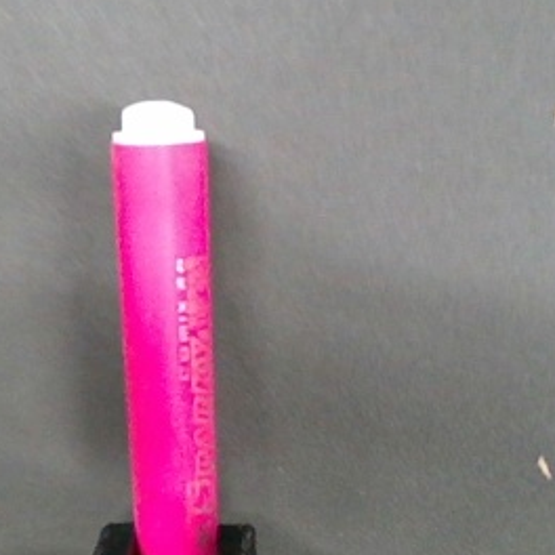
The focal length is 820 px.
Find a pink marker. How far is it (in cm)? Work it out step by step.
Position in the image: (167, 398)
Opposite edges: (131, 449), (215, 447)
Size in the image = √((215 - 131)² + (449 - 447)²) = 84 px
Physical size ≈ 1.4 cm
Depth = focal length × physical size / size in the image = 820 × 1.4 / 84 = 13.7 cm
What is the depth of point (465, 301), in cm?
16.2
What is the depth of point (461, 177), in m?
0.157
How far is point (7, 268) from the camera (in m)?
0.162
